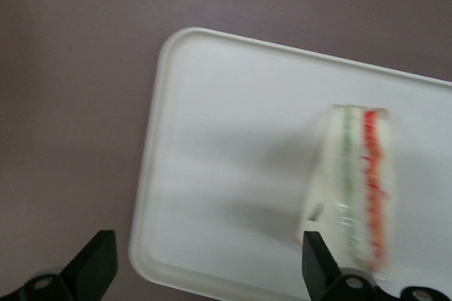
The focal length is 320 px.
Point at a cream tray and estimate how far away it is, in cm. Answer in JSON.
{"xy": [218, 139], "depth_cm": 31.1}
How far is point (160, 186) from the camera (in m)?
0.326
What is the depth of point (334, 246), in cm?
31.7
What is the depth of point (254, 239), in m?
0.326
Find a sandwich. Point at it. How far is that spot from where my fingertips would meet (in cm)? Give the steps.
Where the fingertips would meet: at (212, 235), depth ≈ 16.3 cm
Sandwich: at (356, 188), depth ≈ 30.3 cm
Forward = object depth − fingertip depth = 30.3 − 16.3 = 14.0 cm
Right of the fingertips ≈ 12.8 cm
Down from the fingertips ≈ 0.0 cm
Total distance = √(forward² + right² + down²) = √(14.0² + 12.8² + 0.0²) = 19.0 cm
